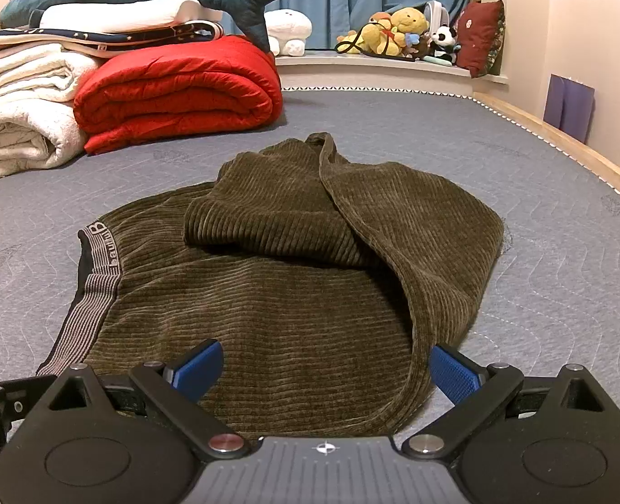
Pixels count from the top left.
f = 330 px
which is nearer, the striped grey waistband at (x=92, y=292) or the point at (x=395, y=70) the striped grey waistband at (x=92, y=292)
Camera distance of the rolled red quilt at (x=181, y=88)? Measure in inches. 28.2 inches
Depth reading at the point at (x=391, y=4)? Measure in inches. 60.4 inches
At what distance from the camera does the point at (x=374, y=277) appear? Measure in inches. 13.8 inches
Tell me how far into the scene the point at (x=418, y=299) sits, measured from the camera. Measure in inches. 9.8 inches
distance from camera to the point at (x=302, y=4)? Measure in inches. 60.1 inches
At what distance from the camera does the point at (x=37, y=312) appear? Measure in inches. 12.5 inches
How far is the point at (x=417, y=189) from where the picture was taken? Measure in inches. 16.5 inches
